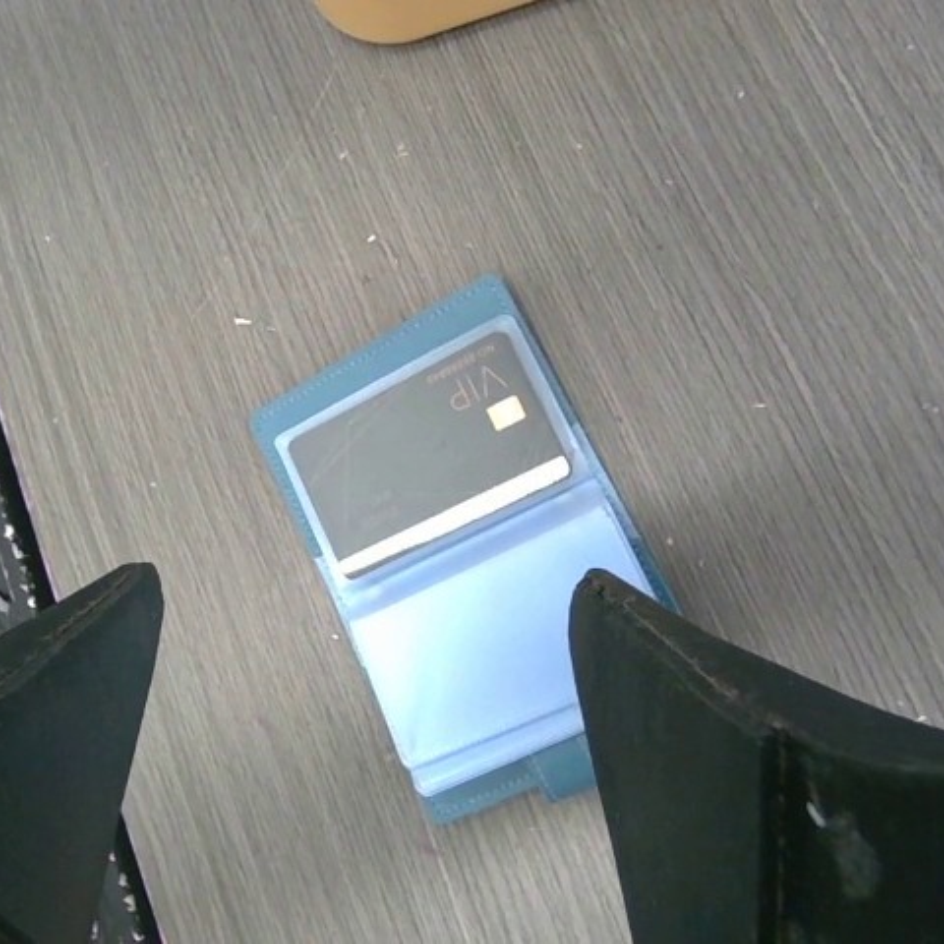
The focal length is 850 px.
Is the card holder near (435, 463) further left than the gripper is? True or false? False
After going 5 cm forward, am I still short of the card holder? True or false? True
